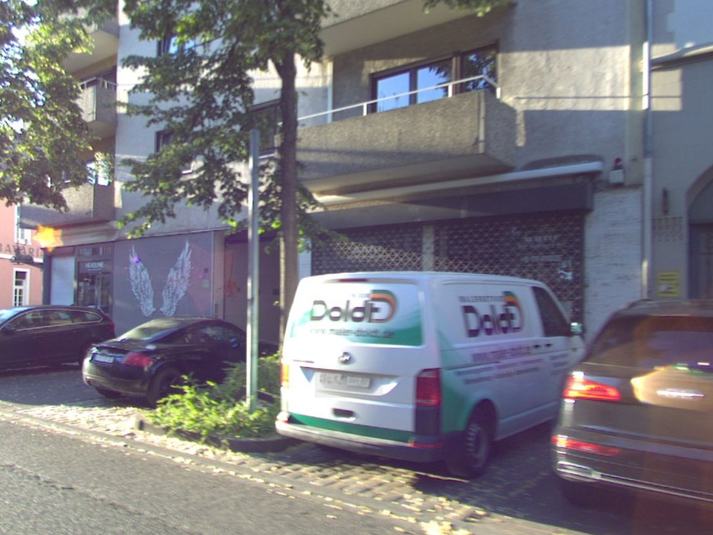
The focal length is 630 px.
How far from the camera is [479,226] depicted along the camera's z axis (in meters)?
12.5

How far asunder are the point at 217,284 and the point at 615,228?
31.7 ft

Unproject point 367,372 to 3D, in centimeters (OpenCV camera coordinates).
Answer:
(9, 92, 575)

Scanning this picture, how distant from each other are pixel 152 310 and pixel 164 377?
30.4ft

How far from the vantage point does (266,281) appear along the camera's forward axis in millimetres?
18631

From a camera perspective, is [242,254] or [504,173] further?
[242,254]

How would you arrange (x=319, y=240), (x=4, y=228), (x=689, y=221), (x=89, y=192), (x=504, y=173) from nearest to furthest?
(x=319, y=240) < (x=689, y=221) < (x=504, y=173) < (x=89, y=192) < (x=4, y=228)

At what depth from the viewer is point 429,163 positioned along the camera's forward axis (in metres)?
12.1

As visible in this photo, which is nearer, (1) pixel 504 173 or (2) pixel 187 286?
(1) pixel 504 173

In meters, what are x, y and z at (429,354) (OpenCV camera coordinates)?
(0.61, 0.72, 5.49)

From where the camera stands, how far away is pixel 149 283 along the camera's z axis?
18.0 m

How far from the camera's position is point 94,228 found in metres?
19.5

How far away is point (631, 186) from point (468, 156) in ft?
8.55

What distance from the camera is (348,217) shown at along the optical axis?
13.7 m

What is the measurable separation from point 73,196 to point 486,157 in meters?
13.5

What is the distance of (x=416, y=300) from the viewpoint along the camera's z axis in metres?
5.66

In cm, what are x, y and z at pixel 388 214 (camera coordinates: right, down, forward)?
(61, -105, 1318)

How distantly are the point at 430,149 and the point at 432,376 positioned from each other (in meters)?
6.68

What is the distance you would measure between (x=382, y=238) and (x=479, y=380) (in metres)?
7.84

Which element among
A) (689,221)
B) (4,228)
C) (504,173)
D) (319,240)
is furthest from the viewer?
(4,228)

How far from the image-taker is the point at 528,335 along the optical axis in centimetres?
700

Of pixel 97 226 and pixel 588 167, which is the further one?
pixel 97 226

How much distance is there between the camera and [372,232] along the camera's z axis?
13833 mm
